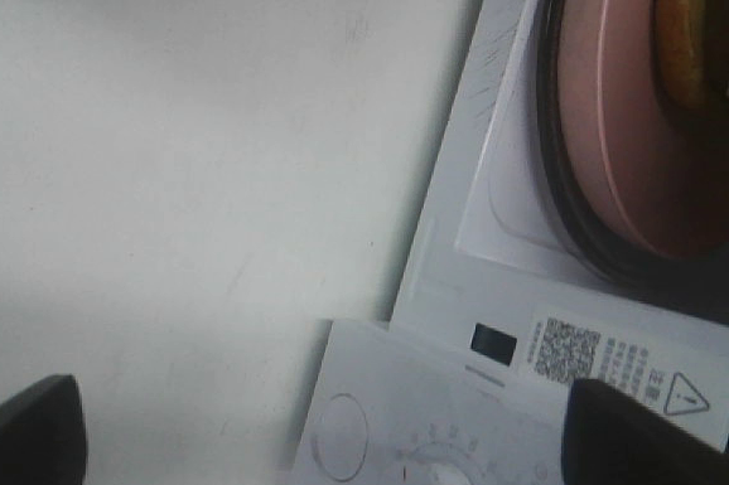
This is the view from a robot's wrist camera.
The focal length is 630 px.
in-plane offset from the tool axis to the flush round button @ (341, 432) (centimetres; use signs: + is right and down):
1, 10
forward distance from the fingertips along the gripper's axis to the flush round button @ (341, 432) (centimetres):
14
